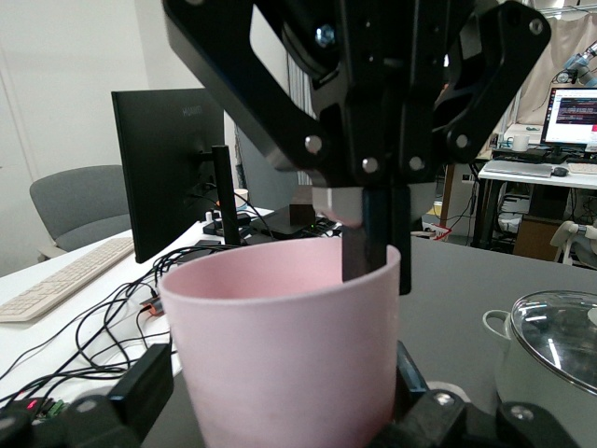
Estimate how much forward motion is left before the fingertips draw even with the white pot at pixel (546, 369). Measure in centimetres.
~26.2 cm
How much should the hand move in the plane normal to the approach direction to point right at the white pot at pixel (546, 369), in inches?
12.1 in to the right; 5.2 in down
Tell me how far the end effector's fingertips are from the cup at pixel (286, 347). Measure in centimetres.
~8.2 cm
